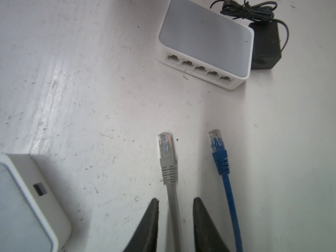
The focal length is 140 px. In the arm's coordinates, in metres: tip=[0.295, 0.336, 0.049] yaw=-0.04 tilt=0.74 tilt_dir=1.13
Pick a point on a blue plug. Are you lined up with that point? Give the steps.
Blue plug: at (217, 141)
Where the gripper would land, going straight down: (160, 191)
Gap right in the image ≈ 0.060 m
Gap up in the image ≈ 0.043 m
Image right, in the arm's axes = (cos(yaw), sin(yaw)) = (cos(-0.04), sin(-0.04)) = (0.999, -0.040)
Image up, in the arm's axes = (-sin(yaw), cos(yaw)) = (0.040, 0.999)
Move = gap right × image right + gap up × image up = 0.060 × (0.999, -0.040) + 0.043 × (0.040, 0.999) = (0.062, 0.041) m
Target = tip + move = (0.295, 0.336) + (0.062, 0.041) = (0.357, 0.377) m
Distance to move = √(0.062² + 0.041²) = 0.074 m
Lined up (within 0.02 m)? 0.074 ≥ 0.02, so no
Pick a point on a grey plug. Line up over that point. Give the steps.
Grey plug: at (166, 150)
Where the gripper would land, going straight down: (160, 191)
Gap right in the image ≈ 0.006 m
Gap up in the image ≈ 0.034 m
Image right, in the arm's axes = (cos(yaw), sin(yaw)) = (cos(-0.04), sin(-0.04)) = (0.999, -0.040)
Image up, in the arm's axes = (-sin(yaw), cos(yaw)) = (0.040, 0.999)
Move = gap right × image right + gap up × image up = 0.006 × (0.999, -0.040) + 0.034 × (0.040, 0.999) = (0.007, 0.034) m
Target = tip + move = (0.295, 0.336) + (0.007, 0.034) = (0.302, 0.370) m
Distance to move = √(0.007² + 0.034²) = 0.035 m
Lined up before the move (within 0.02 m)? 0.035 ≥ 0.02, so no
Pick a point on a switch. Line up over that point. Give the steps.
Switch: at (204, 41)
Where the gripper would land, going straight down: (160, 191)
Gap right in the image ≈ 0.038 m
Gap up in the image ≈ 0.139 m
Image right, in the arm's axes = (cos(yaw), sin(yaw)) = (cos(-0.04), sin(-0.04)) = (0.999, -0.040)
Image up, in the arm's axes = (-sin(yaw), cos(yaw)) = (0.040, 0.999)
Move = gap right × image right + gap up × image up = 0.038 × (0.999, -0.040) + 0.139 × (0.040, 0.999) = (0.044, 0.137) m
Target = tip + move = (0.295, 0.336) + (0.044, 0.137) = (0.339, 0.473) m
Distance to move = √(0.044² + 0.137²) = 0.144 m
Lined up before the move (within 0.02 m)? 0.144 ≥ 0.02, so no
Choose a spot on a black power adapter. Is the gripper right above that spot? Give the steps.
Black power adapter: at (264, 47)
Where the gripper would land, going straight down: (160, 191)
Gap right in the image ≈ 0.119 m
Gap up in the image ≈ 0.149 m
Image right, in the arm's axes = (cos(yaw), sin(yaw)) = (cos(-0.04), sin(-0.04)) = (0.999, -0.040)
Image up, in the arm's axes = (-sin(yaw), cos(yaw)) = (0.040, 0.999)
Move = gap right × image right + gap up × image up = 0.119 × (0.999, -0.040) + 0.149 × (0.040, 0.999) = (0.125, 0.144) m
Target = tip + move = (0.295, 0.336) + (0.125, 0.144) = (0.420, 0.480) m
Distance to move = √(0.125² + 0.144²) = 0.191 m
Lined up (within 0.02 m)? 0.191 ≥ 0.02, so no
